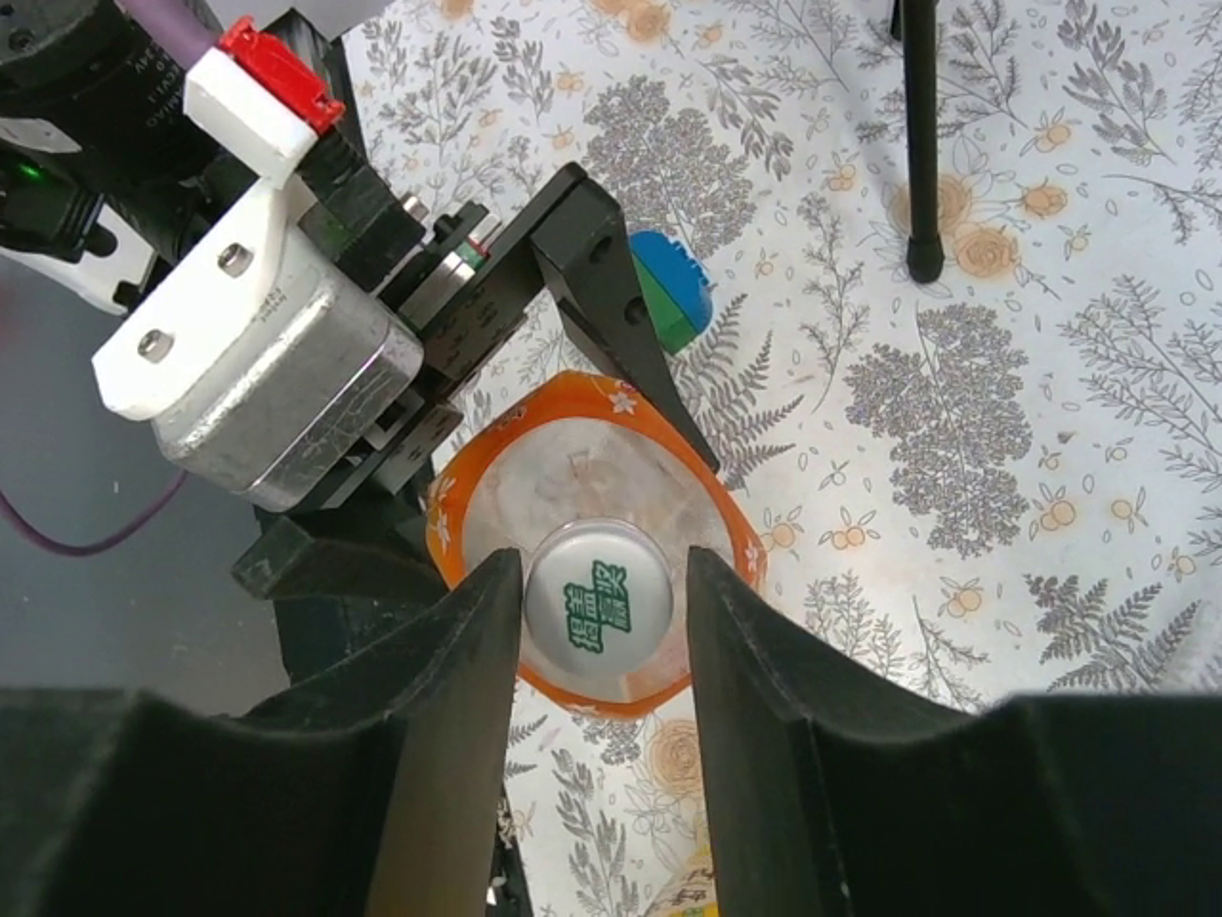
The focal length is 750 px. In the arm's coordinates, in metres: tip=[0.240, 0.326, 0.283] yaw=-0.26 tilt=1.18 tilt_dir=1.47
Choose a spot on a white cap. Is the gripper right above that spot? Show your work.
White cap: pixel (600, 597)
Going straight down, the gripper lands at: (604, 563)
Offset right in the image ≈ 0.000 m
Offset up in the image ≈ -0.007 m
Image right, in the arm's axes = (cos(yaw), sin(yaw)) = (cos(-0.26), sin(-0.26)) = (0.966, -0.257)
Image up, in the arm's axes = (-sin(yaw), cos(yaw)) = (0.257, 0.966)
Move = offset right × image right + offset up × image up = 0.000 × (0.966, -0.257) + (-0.007) × (0.257, 0.966) = (-0.002, -0.007) m
Target = tip + move = (0.240, 0.326) + (-0.002, -0.007) = (0.238, 0.319) m
Length of the move = √((-0.002)² + (-0.007)²) = 0.007 m
Lined up (within 0.02 m)? 0.007 < 0.02, so yes
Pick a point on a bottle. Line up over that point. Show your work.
Bottle: pixel (579, 478)
Going straight down, the gripper lands at: (604, 563)
Offset right in the image ≈ -0.021 m
Offset up in the image ≈ 0.028 m
Image right, in the arm's axes = (cos(yaw), sin(yaw)) = (cos(-0.26), sin(-0.26)) = (0.966, -0.257)
Image up, in the arm's axes = (-sin(yaw), cos(yaw)) = (0.257, 0.966)
Move = offset right × image right + offset up × image up = -0.021 × (0.966, -0.257) + 0.028 × (0.257, 0.966) = (-0.013, 0.032) m
Target = tip + move = (0.240, 0.326) + (-0.013, 0.032) = (0.227, 0.358) m
Length of the move = √((-0.013)² + 0.032²) = 0.035 m
Lined up already (within 0.02 m)? 0.035 ≥ 0.02, so no
